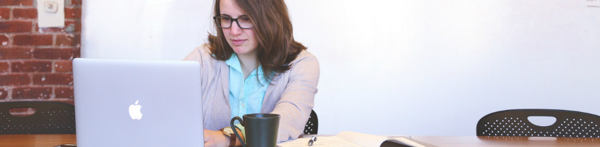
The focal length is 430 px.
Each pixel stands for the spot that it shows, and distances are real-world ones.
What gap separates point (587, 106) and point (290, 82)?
1.81 meters

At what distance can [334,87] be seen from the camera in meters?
2.36

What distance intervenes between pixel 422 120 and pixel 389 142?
1.30 m

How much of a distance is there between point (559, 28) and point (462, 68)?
55cm

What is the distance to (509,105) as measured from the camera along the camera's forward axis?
2.33 meters

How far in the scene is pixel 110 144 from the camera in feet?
2.70

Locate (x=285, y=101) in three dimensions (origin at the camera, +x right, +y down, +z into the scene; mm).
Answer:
(-44, 85, 1287)

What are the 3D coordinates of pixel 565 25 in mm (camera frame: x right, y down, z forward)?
(1423, -257, 2270)

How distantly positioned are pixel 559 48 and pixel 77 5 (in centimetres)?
256

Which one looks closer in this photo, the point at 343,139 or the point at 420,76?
the point at 343,139

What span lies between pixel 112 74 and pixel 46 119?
0.82 meters

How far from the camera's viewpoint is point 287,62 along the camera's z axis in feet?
5.08

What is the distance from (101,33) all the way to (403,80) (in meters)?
1.64

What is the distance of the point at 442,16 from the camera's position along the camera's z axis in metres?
2.30

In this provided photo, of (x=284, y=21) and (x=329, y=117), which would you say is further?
(x=329, y=117)

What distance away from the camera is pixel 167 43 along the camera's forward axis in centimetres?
231

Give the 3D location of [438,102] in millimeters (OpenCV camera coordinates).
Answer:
(764, 162, 2351)

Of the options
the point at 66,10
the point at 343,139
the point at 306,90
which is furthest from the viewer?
the point at 66,10

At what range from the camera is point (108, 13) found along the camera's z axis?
2270 millimetres

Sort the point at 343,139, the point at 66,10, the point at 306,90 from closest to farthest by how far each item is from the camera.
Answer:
the point at 343,139 → the point at 306,90 → the point at 66,10

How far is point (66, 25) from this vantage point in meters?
2.21

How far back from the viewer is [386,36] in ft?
7.61

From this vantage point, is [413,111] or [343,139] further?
[413,111]
